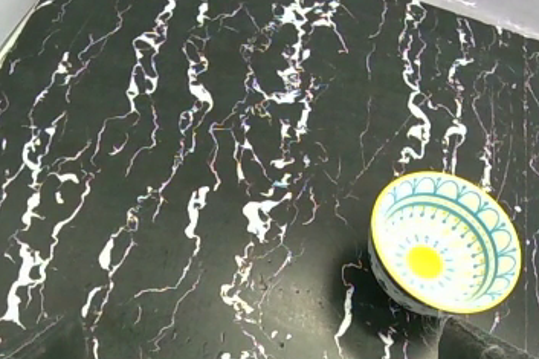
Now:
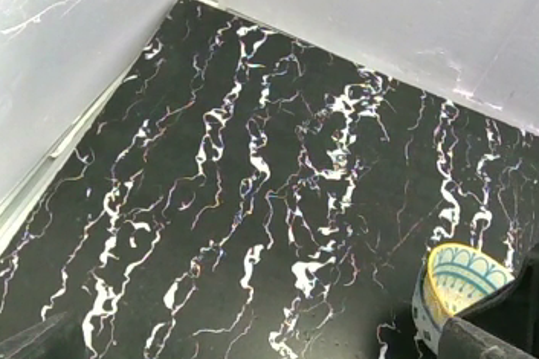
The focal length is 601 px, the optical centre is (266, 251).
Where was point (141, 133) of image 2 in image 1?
[61, 69]
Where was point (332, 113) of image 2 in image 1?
[281, 26]
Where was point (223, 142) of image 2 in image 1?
[157, 71]
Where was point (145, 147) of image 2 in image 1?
[67, 85]
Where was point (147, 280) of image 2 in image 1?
[78, 240]
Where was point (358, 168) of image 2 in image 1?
[313, 88]
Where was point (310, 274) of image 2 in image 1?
[264, 214]
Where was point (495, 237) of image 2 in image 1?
[470, 153]
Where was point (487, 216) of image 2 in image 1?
[461, 130]
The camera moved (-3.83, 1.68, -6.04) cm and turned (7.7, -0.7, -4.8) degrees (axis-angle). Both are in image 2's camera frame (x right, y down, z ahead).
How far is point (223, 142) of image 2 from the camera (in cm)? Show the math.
Match in image 1: (157, 71)
Lens distortion: small
Without the rotation = (157, 71) rotated by (-7.7, 0.7, 4.8) degrees = (179, 148)
Shift in x = 179 - 223 = -44 px
Pixels from centre = 179 - 266 = -87 px
Depth = (focal length · move right - pixels from centre · move ahead) / shift = (601 · (-3.83) - (-87) · (-6.04)) / (-44) = (-2301.83 - 525.48) / (-44) = -2827.31 / (-44) = 64.3 cm
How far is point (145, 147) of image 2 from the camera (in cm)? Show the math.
Match in image 1: (67, 85)
Lens distortion: small
Without the rotation = (67, 85) rotated by (-7.7, 0.7, 4.8) degrees = (91, 155)
Shift in x = 91 - 145 = -54 px
Pixels from centre = 91 - 266 = -175 px
Depth = (focal length · move right - pixels from centre · move ahead) / shift = (601 · (-3.83) - (-175) · (-6.04)) / (-54) = (-2301.83 - 1057) / (-54) = -3358.83 / (-54) = 62.2 cm
